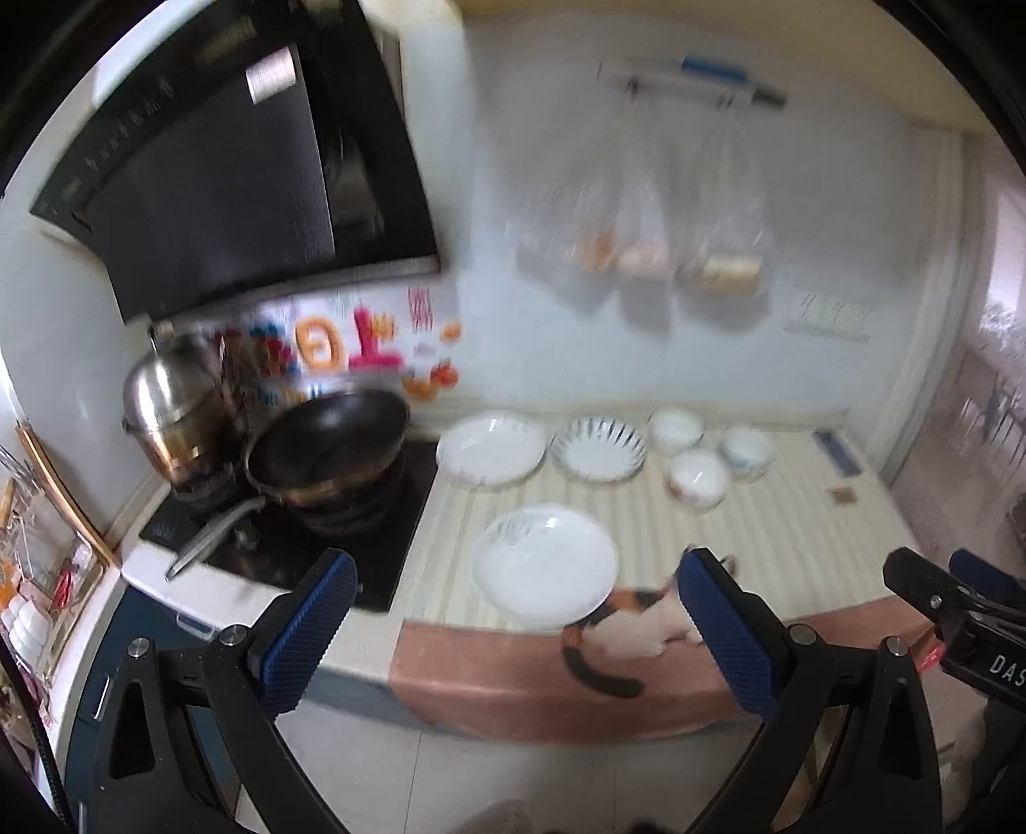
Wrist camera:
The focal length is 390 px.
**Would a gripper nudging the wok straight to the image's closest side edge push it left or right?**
left

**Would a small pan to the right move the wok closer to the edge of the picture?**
yes

